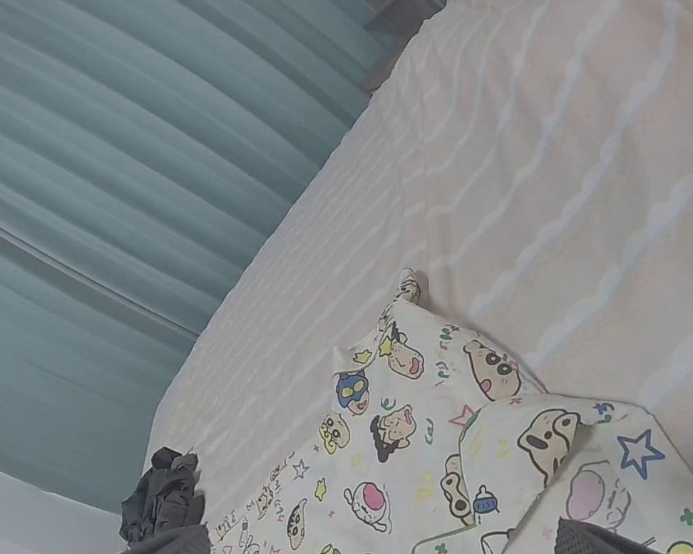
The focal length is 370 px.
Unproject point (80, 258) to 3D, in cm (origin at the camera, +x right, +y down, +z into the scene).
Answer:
(-117.0, -12.0, 145.3)

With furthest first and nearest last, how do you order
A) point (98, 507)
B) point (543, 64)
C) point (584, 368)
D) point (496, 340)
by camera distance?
point (98, 507) > point (543, 64) > point (496, 340) > point (584, 368)

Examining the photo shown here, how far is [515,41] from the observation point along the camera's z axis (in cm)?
36.1

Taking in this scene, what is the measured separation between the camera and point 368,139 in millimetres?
919

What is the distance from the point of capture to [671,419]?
5.52 inches

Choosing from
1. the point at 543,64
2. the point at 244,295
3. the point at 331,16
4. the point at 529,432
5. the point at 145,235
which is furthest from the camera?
the point at 145,235

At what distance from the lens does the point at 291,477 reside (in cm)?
38.1

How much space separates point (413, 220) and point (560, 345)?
0.29 meters

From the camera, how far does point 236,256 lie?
5.372 ft

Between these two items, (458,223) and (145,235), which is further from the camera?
(145,235)

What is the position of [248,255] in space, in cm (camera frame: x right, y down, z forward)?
(-43.7, -10.0, 164.9)

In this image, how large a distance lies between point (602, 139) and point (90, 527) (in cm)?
299.9

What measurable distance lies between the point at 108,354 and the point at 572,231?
1974 millimetres

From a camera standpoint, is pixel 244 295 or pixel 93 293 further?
pixel 93 293

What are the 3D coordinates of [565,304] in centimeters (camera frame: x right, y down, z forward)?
(15.6, 1.5, 23.9)

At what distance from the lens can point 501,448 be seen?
0.19m

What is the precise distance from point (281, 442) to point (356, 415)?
17.2 centimetres

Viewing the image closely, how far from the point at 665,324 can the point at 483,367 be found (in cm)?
12.1

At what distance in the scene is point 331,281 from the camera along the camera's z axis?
0.61 metres

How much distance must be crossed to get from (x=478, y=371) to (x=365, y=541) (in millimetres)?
169

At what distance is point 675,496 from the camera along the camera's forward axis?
11.5 centimetres

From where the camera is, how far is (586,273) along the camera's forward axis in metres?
0.23

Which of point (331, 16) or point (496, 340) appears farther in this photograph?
point (331, 16)
